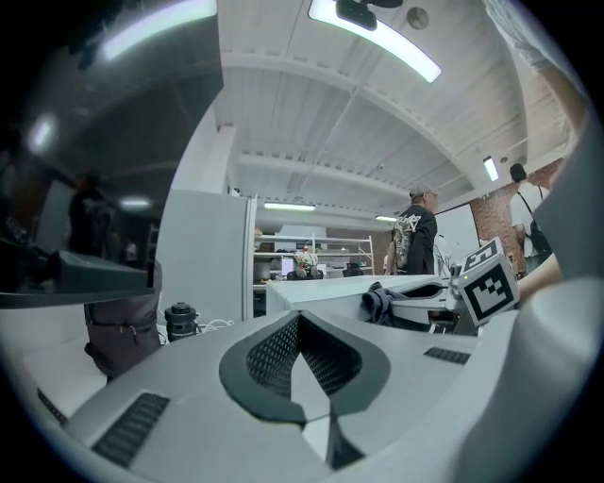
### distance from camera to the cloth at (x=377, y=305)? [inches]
Roughly 8.1 in.

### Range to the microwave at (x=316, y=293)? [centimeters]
Looks like 23.2 cm.

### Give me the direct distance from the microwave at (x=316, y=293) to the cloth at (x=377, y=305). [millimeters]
I'd say 103 mm.

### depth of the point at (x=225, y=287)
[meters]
Depth: 0.690 m.

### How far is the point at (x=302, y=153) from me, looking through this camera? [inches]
Close to 86.8 in.

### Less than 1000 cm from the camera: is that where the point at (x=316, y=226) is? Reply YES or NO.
YES

